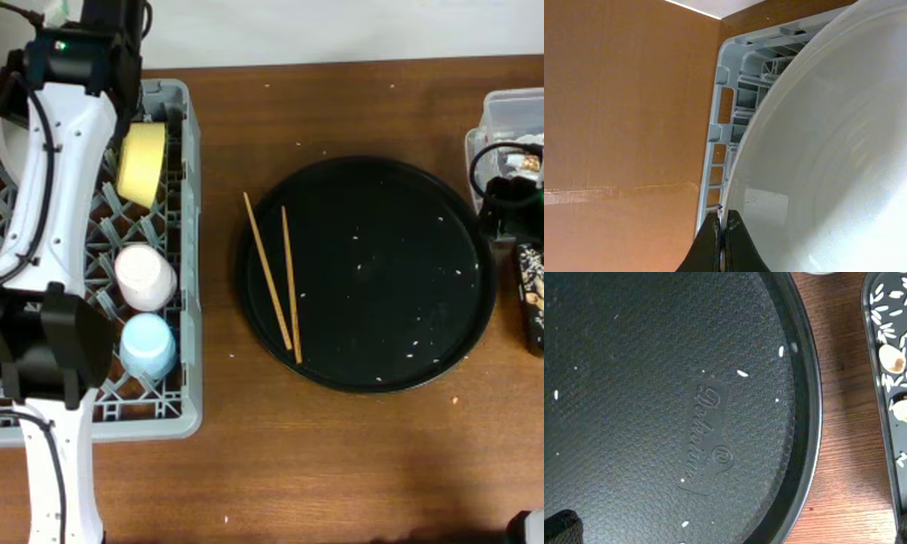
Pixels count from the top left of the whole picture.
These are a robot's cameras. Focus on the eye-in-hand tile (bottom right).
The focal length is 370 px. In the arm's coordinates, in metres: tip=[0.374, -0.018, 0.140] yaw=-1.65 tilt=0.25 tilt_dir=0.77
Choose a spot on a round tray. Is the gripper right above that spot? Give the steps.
Round tray: at (606, 365)
Going straight down, the gripper lands at: (780, 395)
Gap right in the image ~ -0.121 m
Gap up in the image ~ 0.015 m
Image right, in the arm's axes = (cos(yaw), sin(yaw)) = (cos(-1.65), sin(-1.65)) = (-0.079, -0.997)
Image up, in the arm's axes = (-sin(yaw), cos(yaw)) = (0.997, -0.079)
Move = gap right * image right + gap up * image up = -0.121 * (-0.079, -0.997) + 0.015 * (0.997, -0.079) = (0.025, 0.119) m
Goal = tip + move = (0.374, -0.018) + (0.025, 0.119) = (0.399, 0.101) m
Distance to move = sqrt(0.025**2 + 0.119**2) = 0.122 m
Lined up (within 0.02 m)? 0.122 >= 0.02, so no
